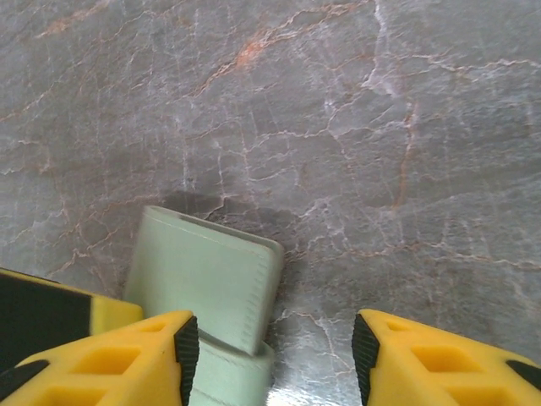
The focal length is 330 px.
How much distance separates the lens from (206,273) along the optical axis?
5.22 inches

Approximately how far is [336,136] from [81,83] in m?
0.175

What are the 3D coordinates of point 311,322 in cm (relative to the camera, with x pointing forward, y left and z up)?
(13.4, -1.5, -5.0)

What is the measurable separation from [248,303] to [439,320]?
2.71 inches

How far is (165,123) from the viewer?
179 mm

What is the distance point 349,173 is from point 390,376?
8.4 centimetres

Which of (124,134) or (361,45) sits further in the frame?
(124,134)

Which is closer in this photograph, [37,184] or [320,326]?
[320,326]

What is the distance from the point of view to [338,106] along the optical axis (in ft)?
0.462

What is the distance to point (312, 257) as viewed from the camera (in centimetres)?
13.7

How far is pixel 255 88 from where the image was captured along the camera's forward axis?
0.159 metres

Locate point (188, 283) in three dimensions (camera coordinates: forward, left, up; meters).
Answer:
(0.136, 0.035, -0.034)

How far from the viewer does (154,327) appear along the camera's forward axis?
0.260 ft

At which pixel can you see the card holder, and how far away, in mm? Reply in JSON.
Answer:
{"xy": [203, 271], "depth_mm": 133}

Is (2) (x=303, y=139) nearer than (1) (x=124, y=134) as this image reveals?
Yes

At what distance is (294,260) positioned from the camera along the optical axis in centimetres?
14.0

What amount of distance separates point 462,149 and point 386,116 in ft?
0.101

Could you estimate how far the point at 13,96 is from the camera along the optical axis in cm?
24.3
